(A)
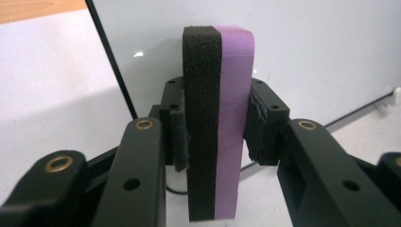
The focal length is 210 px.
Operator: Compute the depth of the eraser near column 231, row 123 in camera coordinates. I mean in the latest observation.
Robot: approx. 10.1 centimetres
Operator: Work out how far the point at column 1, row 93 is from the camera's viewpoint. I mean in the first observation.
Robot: approx. 22.6 centimetres
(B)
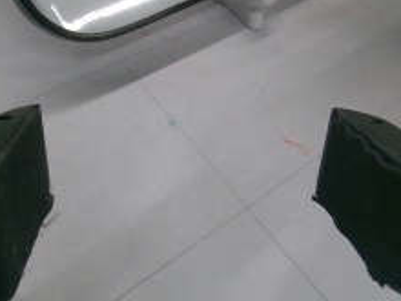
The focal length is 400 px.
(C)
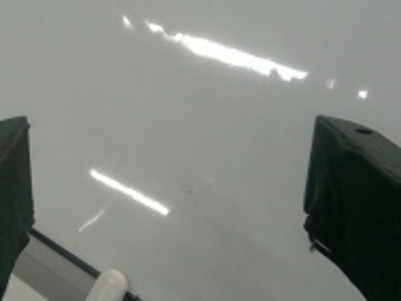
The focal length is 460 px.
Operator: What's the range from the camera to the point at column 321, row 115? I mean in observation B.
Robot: approx. 19.9 centimetres
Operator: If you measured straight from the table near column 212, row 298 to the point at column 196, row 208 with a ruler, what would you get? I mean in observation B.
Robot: approx. 3.5 centimetres
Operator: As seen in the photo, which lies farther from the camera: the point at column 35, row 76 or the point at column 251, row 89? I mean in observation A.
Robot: the point at column 35, row 76
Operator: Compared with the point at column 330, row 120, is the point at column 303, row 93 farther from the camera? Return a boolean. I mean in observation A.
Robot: false
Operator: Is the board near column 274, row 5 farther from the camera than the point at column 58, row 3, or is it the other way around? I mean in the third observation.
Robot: the point at column 58, row 3
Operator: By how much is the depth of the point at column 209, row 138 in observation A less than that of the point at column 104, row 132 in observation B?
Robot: 6.6 centimetres
